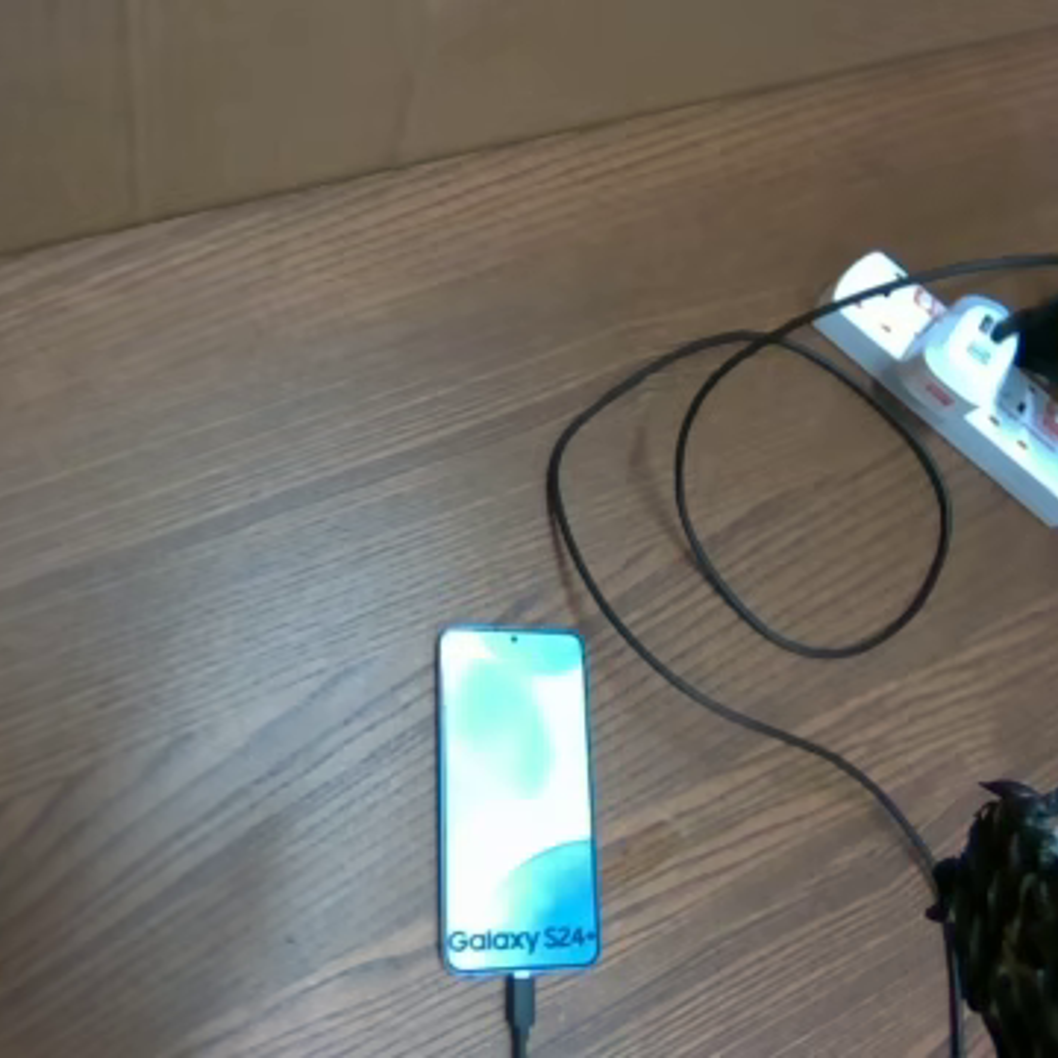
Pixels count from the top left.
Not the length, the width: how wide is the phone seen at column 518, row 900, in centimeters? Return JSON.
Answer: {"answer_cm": 7.6}
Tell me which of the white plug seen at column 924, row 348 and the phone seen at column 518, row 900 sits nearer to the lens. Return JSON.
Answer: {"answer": "phone"}
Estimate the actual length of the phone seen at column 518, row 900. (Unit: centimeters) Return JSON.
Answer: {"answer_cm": 15.6}
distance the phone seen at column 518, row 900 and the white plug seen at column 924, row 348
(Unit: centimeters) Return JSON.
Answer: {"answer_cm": 38.0}
